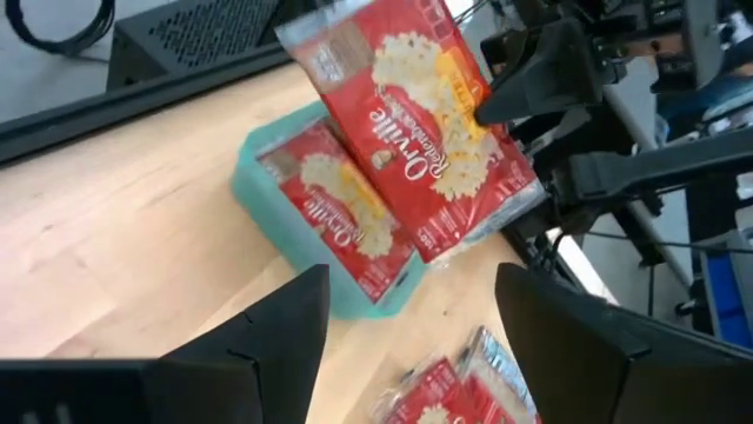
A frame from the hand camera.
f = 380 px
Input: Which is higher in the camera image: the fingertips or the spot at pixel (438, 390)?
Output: The fingertips.
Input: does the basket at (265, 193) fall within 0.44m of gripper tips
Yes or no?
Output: Yes.
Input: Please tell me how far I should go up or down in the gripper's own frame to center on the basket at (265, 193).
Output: 0.030m down.
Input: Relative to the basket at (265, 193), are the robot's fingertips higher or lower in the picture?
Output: Lower.
